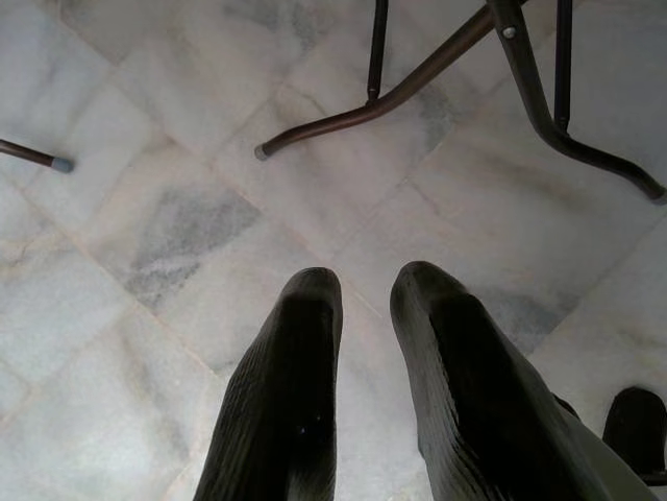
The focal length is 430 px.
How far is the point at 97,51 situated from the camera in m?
0.848

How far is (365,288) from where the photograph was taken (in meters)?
0.676

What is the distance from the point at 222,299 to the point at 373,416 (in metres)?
0.305

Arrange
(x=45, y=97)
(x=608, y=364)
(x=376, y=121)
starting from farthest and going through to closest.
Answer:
1. (x=45, y=97)
2. (x=376, y=121)
3. (x=608, y=364)

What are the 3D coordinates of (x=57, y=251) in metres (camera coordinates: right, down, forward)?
(-0.507, 0.002, 0.764)

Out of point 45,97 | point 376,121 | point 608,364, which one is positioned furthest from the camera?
point 45,97

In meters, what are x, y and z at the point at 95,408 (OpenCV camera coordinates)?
(-0.406, 0.265, 0.707)

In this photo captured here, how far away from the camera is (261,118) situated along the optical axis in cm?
75.4

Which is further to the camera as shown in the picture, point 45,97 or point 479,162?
point 45,97

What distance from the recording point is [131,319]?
0.723 meters

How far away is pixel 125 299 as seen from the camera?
0.730 m

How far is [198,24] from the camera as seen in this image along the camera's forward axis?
83.2 centimetres

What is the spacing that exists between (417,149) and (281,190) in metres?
0.235

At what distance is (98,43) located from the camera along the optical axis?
85.1 cm

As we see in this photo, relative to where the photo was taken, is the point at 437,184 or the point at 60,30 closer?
the point at 437,184

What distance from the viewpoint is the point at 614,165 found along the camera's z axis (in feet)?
1.850

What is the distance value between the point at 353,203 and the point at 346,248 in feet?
0.253

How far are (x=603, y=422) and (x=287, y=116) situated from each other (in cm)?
68.6

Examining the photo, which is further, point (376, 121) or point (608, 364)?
point (376, 121)

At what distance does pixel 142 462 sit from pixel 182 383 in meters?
0.140

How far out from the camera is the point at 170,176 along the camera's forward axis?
759mm

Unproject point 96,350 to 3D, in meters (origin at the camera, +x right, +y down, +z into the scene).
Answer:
(-0.413, 0.171, 0.723)

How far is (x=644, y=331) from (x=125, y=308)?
818 mm
